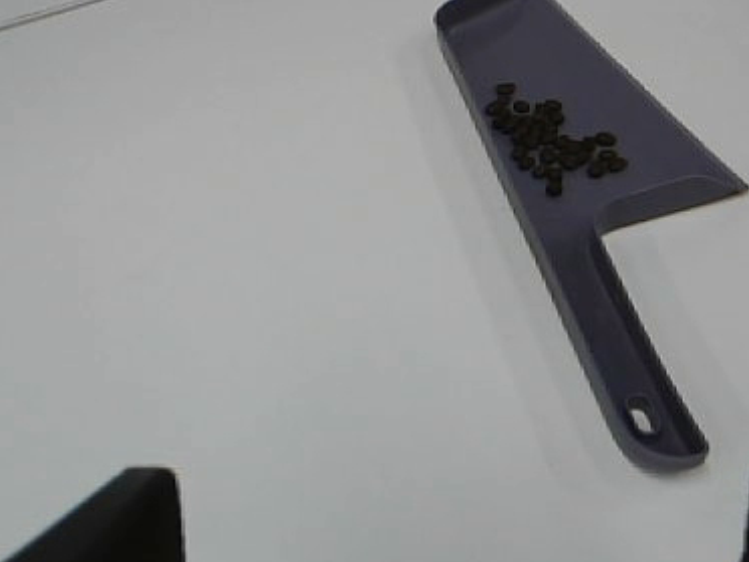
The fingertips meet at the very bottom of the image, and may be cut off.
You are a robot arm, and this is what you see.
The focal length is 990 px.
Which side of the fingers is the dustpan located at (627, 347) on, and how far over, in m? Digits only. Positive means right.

0.079

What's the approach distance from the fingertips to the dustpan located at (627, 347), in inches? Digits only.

12.0

